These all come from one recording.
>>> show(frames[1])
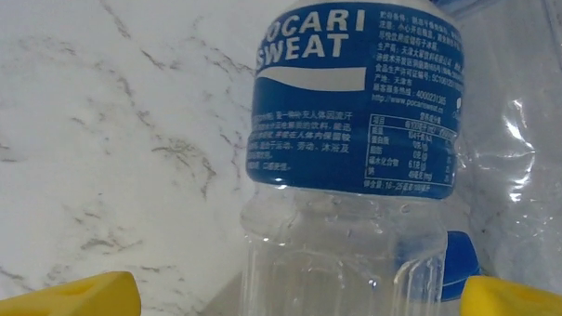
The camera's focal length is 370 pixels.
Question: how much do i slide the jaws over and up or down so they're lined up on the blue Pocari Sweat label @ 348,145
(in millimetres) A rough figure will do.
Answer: 11 to the right, 38 up

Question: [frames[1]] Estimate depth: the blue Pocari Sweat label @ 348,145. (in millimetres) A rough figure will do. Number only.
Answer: 85

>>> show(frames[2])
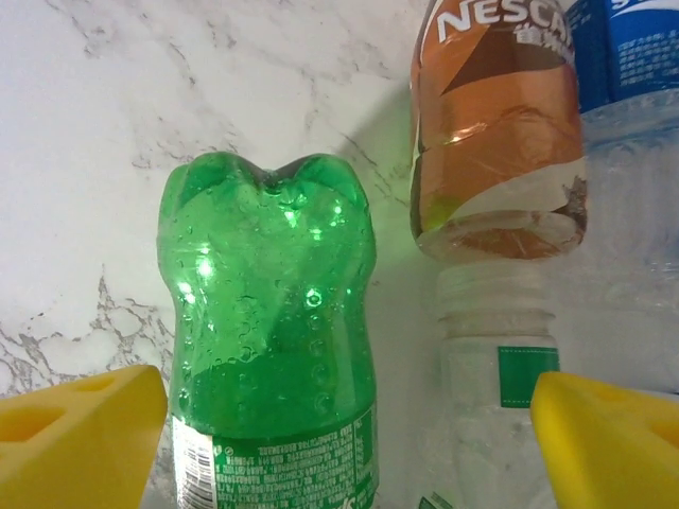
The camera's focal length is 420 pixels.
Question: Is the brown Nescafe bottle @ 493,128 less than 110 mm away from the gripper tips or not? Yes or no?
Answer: yes

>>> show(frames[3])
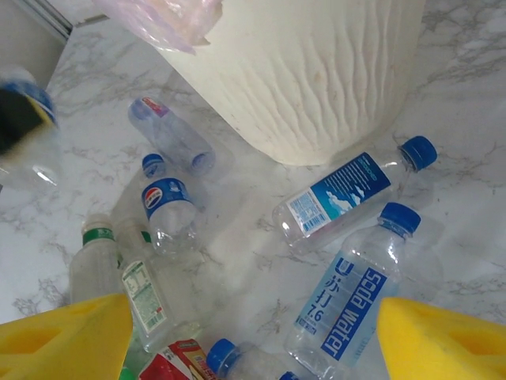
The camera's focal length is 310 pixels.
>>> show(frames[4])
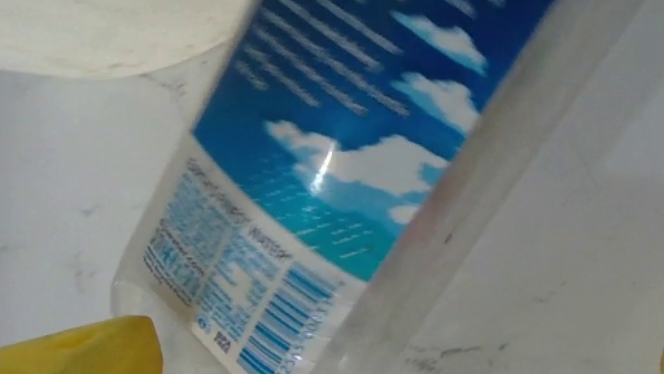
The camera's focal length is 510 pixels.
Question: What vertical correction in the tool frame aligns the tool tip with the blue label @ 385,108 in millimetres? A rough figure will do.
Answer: 47 up

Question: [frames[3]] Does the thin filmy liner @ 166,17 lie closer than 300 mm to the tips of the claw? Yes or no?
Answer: yes

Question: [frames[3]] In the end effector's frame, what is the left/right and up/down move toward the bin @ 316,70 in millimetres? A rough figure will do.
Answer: 42 to the right, 59 up

